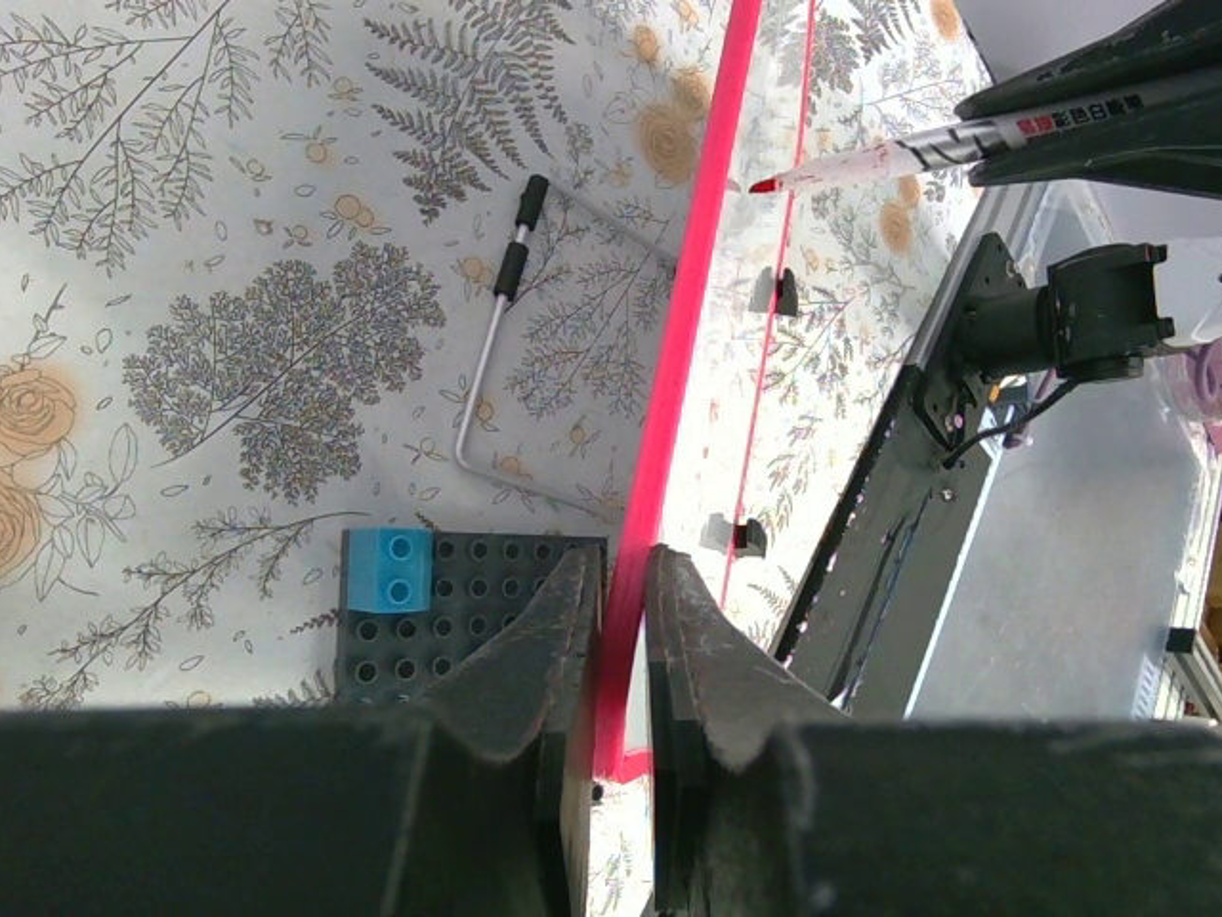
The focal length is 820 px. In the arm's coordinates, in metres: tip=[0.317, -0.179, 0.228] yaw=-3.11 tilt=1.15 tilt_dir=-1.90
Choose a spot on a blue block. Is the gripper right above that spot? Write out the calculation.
Blue block: at (386, 568)
Going straight down, the gripper lands at: (292, 579)
Error right in the image ≈ 0.028 m
Error up in the image ≈ 0.004 m
Image right, in the arm's axes = (cos(yaw), sin(yaw)) = (cos(-3.11), sin(-3.11)) = (-1.000, -0.032)
Image up, in the arm's axes = (-sin(yaw), cos(yaw)) = (0.032, -1.000)
Move = error right * image right + error up * image up = 0.028 * (-1.000, -0.032) + 0.004 * (0.032, -1.000) = (-0.028, -0.005) m
Goal = tip + move = (0.317, -0.179) + (-0.028, -0.005) = (0.289, -0.184) m
Length of the move = sqrt((-0.028)^2 + (-0.005)^2) = 0.028 m
Lined up (within 0.02 m)? 0.028 >= 0.02, so no
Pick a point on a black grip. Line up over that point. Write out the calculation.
Black grip: at (510, 270)
Going straight down, the gripper lands at: (292, 579)
Error right in the image ≈ 0.087 m
Error up in the image ≈ 0.143 m
Image right, in the arm's axes = (cos(yaw), sin(yaw)) = (cos(-3.11), sin(-3.11)) = (-1.000, -0.032)
Image up, in the arm's axes = (-sin(yaw), cos(yaw)) = (0.032, -1.000)
Move = error right * image right + error up * image up = 0.087 * (-1.000, -0.032) + 0.143 * (0.032, -1.000) = (-0.082, -0.146) m
Goal = tip + move = (0.317, -0.179) + (-0.082, -0.146) = (0.235, -0.325) m
Length of the move = sqrt((-0.082)^2 + (-0.146)^2) = 0.167 m
Lined up already (within 0.02 m)? 0.167 >= 0.02, so no
